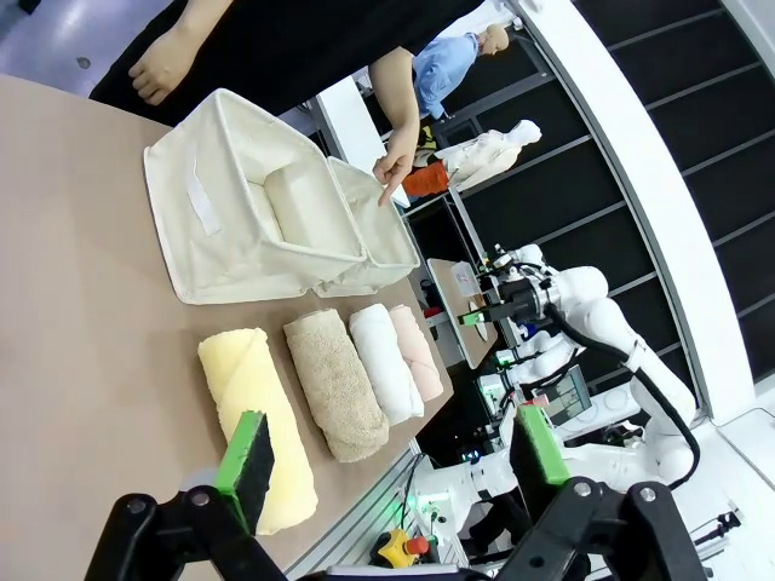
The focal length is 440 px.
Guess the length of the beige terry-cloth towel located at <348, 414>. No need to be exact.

Maybe 21 cm.

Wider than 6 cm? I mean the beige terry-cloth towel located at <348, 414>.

Yes

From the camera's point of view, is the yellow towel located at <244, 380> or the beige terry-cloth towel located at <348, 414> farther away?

The beige terry-cloth towel sits farther back.

